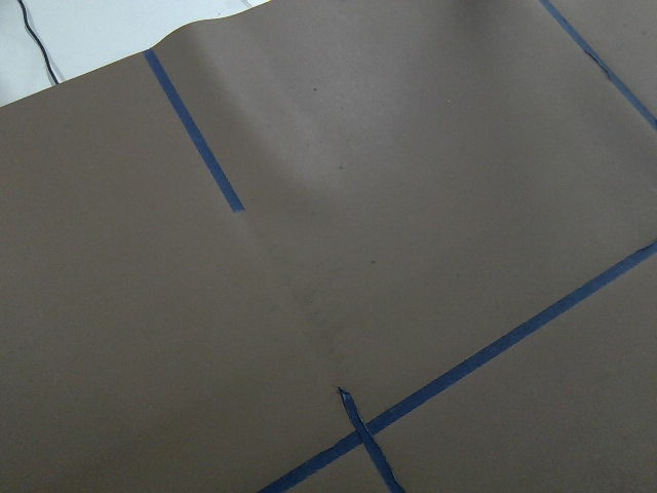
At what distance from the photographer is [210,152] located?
0.430 meters

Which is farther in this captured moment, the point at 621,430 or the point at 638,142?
the point at 638,142

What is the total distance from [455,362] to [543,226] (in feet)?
0.490

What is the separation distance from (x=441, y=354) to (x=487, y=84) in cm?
27.2

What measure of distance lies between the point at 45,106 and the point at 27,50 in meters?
0.200

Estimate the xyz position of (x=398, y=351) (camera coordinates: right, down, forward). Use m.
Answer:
(0.056, 0.082, 0.381)

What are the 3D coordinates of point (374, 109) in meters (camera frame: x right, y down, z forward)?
(0.043, -0.133, 0.456)

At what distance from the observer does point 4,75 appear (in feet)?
1.819

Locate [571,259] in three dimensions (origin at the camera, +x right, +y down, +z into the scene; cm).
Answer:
(21.2, 0.9, 41.7)

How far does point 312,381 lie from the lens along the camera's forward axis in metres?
0.370

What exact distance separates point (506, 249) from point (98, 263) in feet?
1.131

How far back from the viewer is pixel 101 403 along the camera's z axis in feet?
1.166

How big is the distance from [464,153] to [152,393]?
0.338 m

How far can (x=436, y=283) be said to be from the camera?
0.402 meters

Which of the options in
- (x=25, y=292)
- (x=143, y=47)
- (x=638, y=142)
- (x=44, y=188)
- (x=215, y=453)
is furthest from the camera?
(x=143, y=47)

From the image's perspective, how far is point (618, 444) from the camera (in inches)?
14.48

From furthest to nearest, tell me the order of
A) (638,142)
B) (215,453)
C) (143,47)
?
(143,47)
(638,142)
(215,453)

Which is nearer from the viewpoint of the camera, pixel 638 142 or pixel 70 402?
pixel 70 402

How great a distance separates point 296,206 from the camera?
16.43 inches

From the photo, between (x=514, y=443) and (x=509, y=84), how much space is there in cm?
33.3

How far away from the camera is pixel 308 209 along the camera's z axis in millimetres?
418

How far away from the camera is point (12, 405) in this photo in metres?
0.351

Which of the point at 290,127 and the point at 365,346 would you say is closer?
the point at 365,346
